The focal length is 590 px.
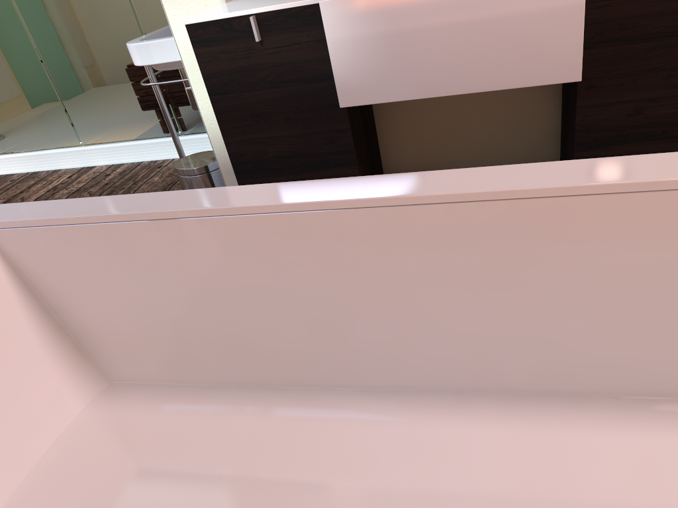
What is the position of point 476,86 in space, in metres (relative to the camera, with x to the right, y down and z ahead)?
(0.36, -0.50, 1.52)

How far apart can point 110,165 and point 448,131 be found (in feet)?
7.90

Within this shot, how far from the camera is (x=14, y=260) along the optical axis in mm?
1113

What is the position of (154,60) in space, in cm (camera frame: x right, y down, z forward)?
(-72, -85, 230)

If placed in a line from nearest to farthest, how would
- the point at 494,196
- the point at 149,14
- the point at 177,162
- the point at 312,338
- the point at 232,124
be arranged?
the point at 494,196 → the point at 312,338 → the point at 232,124 → the point at 177,162 → the point at 149,14

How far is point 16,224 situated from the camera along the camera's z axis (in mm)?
1056

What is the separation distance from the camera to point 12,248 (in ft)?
3.59

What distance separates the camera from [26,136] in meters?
3.69

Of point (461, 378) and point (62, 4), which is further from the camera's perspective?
point (62, 4)

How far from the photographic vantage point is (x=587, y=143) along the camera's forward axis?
162cm

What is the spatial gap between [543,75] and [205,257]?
993 millimetres

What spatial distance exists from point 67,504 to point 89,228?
463 millimetres

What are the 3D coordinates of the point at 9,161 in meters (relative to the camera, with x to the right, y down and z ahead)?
(-2.13, -0.75, 3.80)

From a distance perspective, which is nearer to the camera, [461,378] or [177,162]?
[461,378]

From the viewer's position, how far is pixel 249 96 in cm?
174

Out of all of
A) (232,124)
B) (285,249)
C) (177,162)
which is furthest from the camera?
(177,162)

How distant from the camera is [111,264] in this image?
1066 millimetres

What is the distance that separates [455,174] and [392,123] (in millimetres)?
1258

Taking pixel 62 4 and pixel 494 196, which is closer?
pixel 494 196

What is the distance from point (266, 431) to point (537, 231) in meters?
0.56

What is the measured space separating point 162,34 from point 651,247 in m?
2.33

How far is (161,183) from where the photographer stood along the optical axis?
3.18 metres

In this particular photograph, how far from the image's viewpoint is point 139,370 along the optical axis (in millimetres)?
1193
